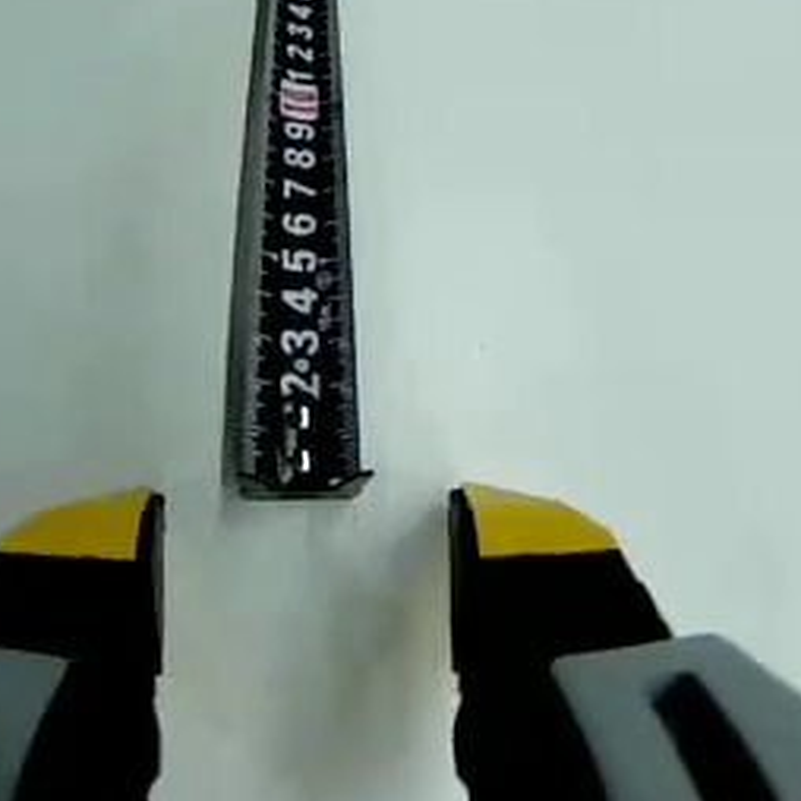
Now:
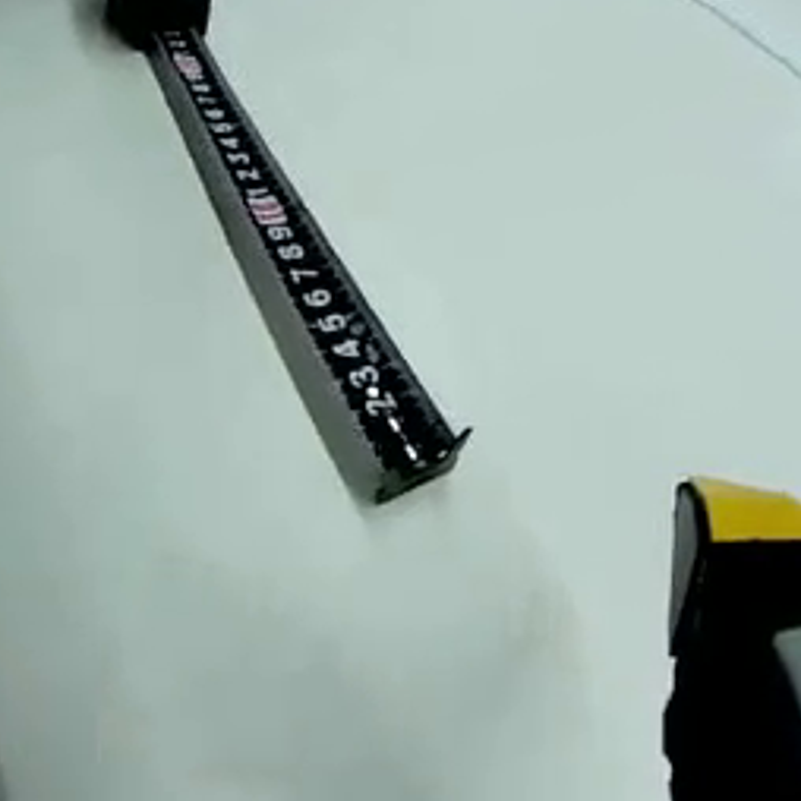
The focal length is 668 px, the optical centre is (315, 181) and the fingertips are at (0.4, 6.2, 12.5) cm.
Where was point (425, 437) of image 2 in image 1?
[327, 451]
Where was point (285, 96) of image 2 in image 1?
out of view
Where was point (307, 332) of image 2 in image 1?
[261, 263]
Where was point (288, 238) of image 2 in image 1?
[305, 140]
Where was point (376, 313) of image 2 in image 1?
[354, 269]
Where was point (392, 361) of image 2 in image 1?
[342, 336]
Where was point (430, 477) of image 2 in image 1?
[312, 497]
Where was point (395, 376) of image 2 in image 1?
[335, 358]
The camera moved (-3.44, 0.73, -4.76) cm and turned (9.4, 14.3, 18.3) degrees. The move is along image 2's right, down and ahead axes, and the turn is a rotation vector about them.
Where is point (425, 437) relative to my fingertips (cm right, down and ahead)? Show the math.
In image 1: (327, 451)
Lens distortion: large, but it has little effect on this depth
Corrected for the turn = (327, 451) rotated by (-9.4, -14.3, -18.3) degrees = (267, 599)
Disparity in y = 599 − 437 = 162 px
Pixels from centre = 599 − 181 = 418 px
Depth = (focal length × move down − pixels from centre × move ahead) / disparity = (668 × 0.73 − 418 × (-4.76)) / 162 = (487.64 − (-1989.68)) / 162 = 2477.32 / 162 = 15.3 cm
Right of the camera ≈ 2.7 cm
Down from the camera ≈ 6.3 cm
From the fingertips = (right, down, depth) − fingertips = (2.7, 6.3, 15.3) − (0.4, 6.2, 12.5) = (2.3, 0.1, 2.8) cm
Between the fingers? no
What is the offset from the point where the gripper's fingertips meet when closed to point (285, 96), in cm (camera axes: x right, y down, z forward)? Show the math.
In image 1: out of view, so can't triangulate
Estimated depth ≈ 28.9 cm
Right of the camera = (x − centre x) × depth / focal length = (285 − 315) × 28.9 / 668 = -1.3 cm
Down from the camera = (y − centre y) × depth / focal length = (96 − 181) × 28.9 / 668 = -3.7 cm
From the fingertips = (right, down, depth) − fingertips = (-1.3, -3.7, 28.9) − (0.4, 6.2, 12.5) = (-1.7, -9.9, 16.4) cm
Between the fingers? no
